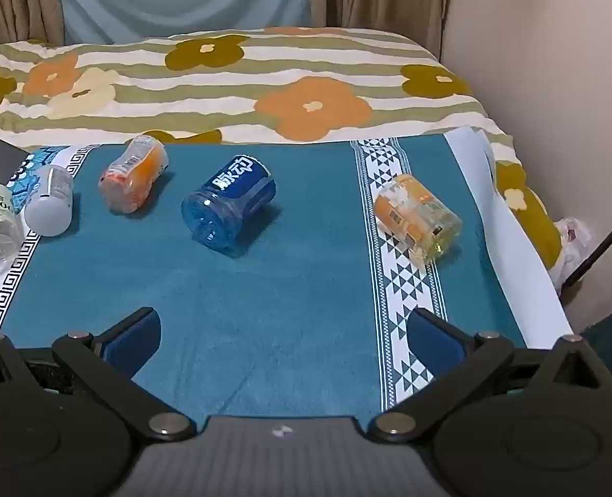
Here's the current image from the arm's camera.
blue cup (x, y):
[231, 212]
